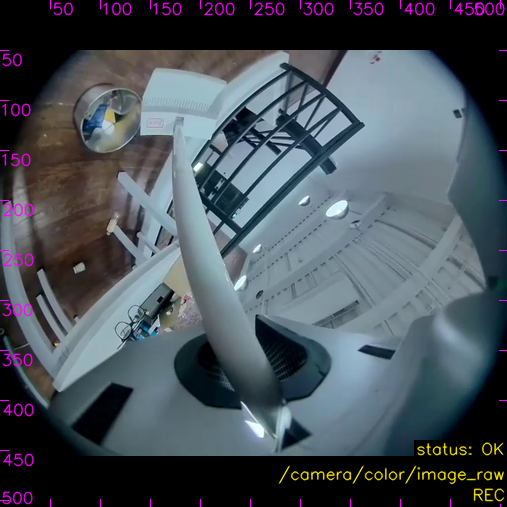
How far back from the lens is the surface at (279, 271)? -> 4.24 metres
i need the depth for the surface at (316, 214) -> 4.87 metres
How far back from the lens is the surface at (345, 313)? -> 1.50 metres
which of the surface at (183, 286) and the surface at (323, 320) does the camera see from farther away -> the surface at (323, 320)
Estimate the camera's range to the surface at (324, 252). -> 2.66 metres
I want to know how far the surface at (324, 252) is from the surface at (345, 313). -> 1.53 metres
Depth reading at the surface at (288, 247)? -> 4.79 metres
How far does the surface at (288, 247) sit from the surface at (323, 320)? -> 3.45 metres
